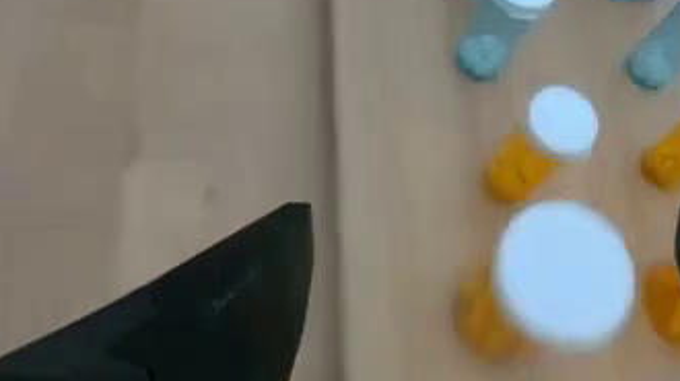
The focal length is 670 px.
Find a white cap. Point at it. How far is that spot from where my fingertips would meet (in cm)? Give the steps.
Where the fingertips would meet: at (494, 226), depth ~ 10.9 cm
White cap: at (565, 281), depth ~ 20.0 cm
Forward = object depth - fingertip depth = 20.0 - 10.9 = 9.1 cm
Right of the fingertips ~ 3.0 cm
Down from the fingertips ~ 3.2 cm
Total distance = sqrt(forward**2 + right**2 + down**2) = sqrt(9.1**2 + 3.0**2 + 3.2**2) = 10.1 cm
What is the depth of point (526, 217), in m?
0.208
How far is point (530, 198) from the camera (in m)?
0.284
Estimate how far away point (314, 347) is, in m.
0.280
